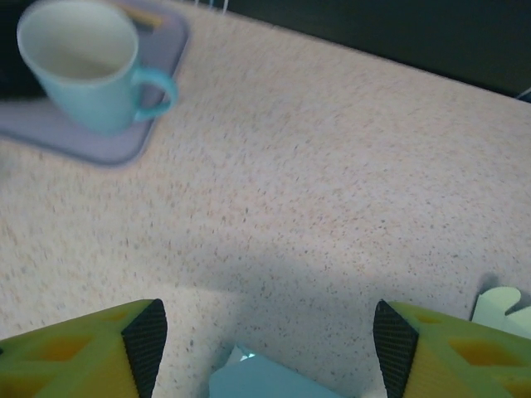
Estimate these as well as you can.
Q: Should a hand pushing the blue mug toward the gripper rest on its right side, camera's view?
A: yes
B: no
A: B: no
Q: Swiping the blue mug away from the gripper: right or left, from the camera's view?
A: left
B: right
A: A: left
